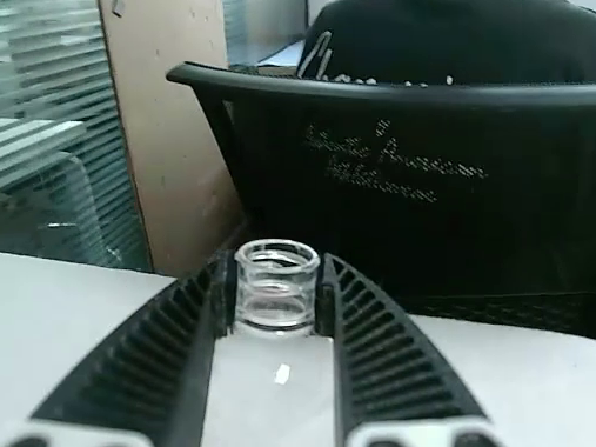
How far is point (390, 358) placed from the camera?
0.335 feet

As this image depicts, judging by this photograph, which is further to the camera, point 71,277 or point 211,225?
point 211,225

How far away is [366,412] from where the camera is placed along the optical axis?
0.296 feet

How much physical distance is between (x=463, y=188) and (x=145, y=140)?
97.8 centimetres

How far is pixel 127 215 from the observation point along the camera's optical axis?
1.29m

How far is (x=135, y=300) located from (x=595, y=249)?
0.44 metres

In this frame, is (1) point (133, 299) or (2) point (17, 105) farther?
(2) point (17, 105)

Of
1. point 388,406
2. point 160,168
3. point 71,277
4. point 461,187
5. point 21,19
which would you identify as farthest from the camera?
point 160,168

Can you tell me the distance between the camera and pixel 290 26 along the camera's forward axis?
223.4 centimetres

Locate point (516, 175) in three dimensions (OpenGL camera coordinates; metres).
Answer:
(0.182, 0.040, -0.445)

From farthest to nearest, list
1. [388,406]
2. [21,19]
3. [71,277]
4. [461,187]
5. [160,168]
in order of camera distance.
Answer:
[160,168] > [21,19] > [71,277] > [461,187] > [388,406]

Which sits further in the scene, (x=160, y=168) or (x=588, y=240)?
(x=160, y=168)

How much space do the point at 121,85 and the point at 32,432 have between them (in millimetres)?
1211

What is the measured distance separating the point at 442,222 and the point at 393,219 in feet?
0.15

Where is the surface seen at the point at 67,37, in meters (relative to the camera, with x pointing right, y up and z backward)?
(-0.470, 0.381, -1.070)

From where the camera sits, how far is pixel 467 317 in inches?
22.20

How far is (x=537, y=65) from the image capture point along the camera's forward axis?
0.64 meters

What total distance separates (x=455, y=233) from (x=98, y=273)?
390mm

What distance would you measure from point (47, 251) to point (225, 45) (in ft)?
2.78

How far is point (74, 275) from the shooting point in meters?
0.60

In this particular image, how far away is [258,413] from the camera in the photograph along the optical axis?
0.38 meters

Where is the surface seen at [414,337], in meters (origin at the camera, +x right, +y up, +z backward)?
(0.023, -0.023, -0.107)

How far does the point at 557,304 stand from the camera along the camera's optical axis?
54.2cm
